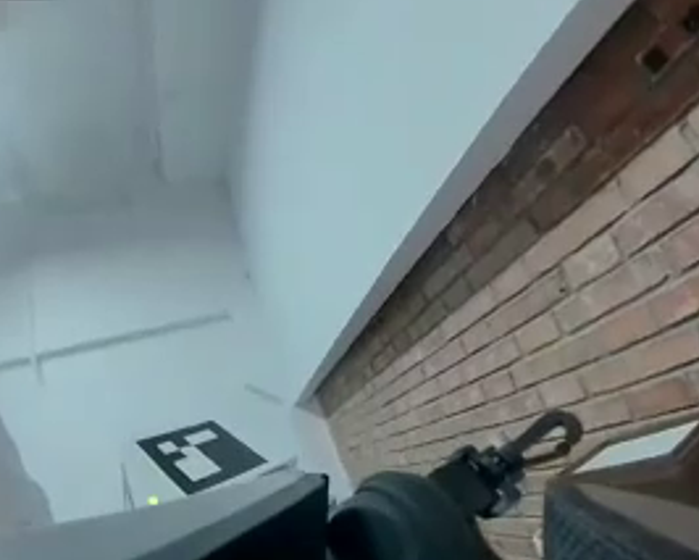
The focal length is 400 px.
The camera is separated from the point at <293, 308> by 176.2 centimeters.
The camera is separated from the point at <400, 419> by 132.3 centimeters.
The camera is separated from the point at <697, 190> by 36.8 centimeters.
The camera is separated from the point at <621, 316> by 50.5 centimeters.
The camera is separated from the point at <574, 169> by 54.1 centimeters.
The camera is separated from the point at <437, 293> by 97.0 centimeters.
